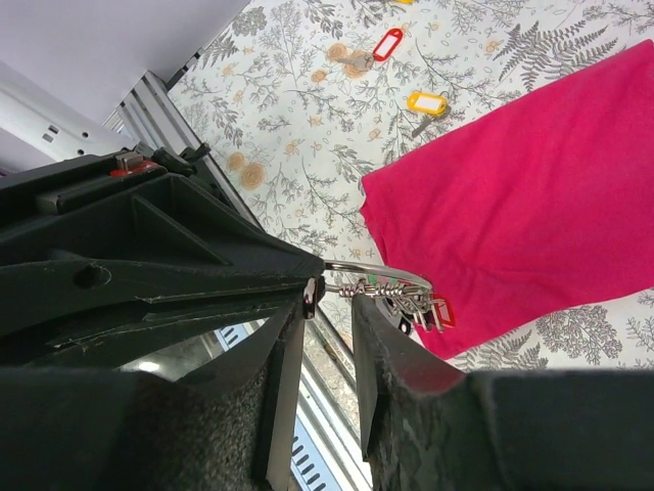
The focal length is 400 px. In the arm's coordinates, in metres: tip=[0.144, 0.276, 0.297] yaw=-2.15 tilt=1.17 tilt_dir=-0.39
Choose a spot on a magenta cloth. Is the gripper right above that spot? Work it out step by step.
Magenta cloth: pixel (532, 174)
Spot straight below the gripper: (445, 333)
Error right in the image ≈ 0.095 m
Error up in the image ≈ 0.151 m
Image right, in the arm's axes = (cos(yaw), sin(yaw)) = (cos(-2.15), sin(-2.15)) = (-0.547, -0.837)
Image up, in the arm's axes = (-sin(yaw), cos(yaw)) = (0.837, -0.547)
Move = error right × image right + error up × image up = 0.095 × (-0.547, -0.837) + 0.151 × (0.837, -0.547) = (0.074, -0.162) m
New position = tip + move = (0.144, 0.276) + (0.074, -0.162) = (0.218, 0.114) m
Length of the move = √(0.074² + (-0.162)²) = 0.178 m
Lined up (within 0.02 m)? 0.178 ≥ 0.02, so no
